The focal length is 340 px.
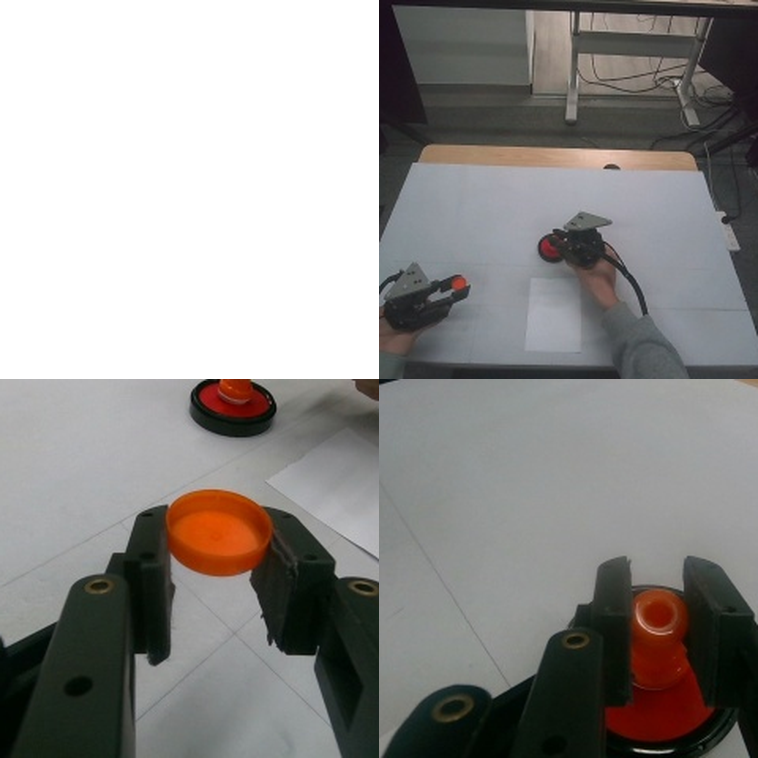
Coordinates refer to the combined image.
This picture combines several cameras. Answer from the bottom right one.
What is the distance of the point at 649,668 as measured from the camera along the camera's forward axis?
9.3 cm

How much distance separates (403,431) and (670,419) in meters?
0.210

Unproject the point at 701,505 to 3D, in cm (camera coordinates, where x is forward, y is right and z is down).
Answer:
(18.8, 7.6, -3.6)

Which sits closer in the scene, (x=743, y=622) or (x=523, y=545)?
(x=743, y=622)

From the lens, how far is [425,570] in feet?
0.611

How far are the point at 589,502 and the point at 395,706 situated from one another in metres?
0.135

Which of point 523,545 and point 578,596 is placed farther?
point 523,545

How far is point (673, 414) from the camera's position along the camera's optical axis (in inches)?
10.32

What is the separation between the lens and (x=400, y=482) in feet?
0.802

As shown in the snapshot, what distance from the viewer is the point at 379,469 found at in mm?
259

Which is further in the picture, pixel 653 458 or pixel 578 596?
pixel 653 458

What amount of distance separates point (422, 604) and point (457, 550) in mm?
35

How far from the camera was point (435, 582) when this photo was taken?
0.592ft

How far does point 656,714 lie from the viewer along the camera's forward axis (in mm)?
90

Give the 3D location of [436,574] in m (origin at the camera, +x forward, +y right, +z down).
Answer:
(0.183, -0.064, 0.003)

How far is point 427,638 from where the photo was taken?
15.8 centimetres
